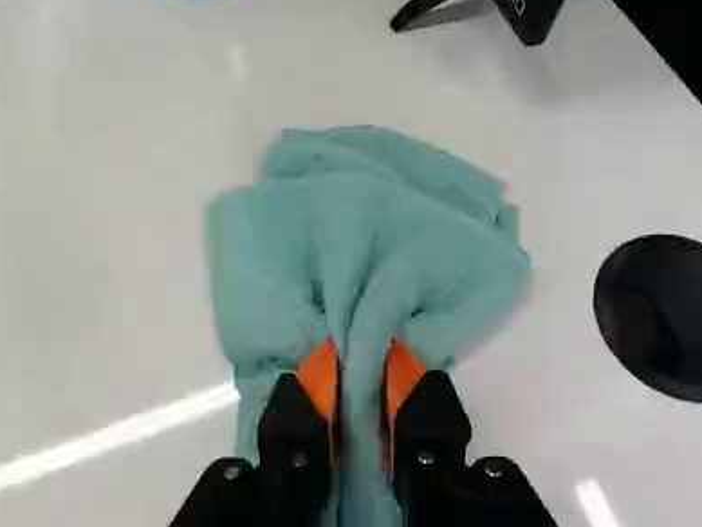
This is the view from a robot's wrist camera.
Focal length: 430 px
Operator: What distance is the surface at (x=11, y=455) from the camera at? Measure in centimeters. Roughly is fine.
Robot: about 20 centimeters
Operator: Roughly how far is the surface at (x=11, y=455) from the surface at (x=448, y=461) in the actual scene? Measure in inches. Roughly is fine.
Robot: about 8 inches
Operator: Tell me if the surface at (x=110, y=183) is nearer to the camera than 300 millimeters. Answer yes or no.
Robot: yes
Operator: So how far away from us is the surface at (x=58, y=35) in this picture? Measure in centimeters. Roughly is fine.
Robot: about 31 centimeters
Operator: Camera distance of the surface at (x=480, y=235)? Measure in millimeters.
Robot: about 218 millimeters
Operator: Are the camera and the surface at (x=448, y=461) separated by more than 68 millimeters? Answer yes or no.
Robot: yes
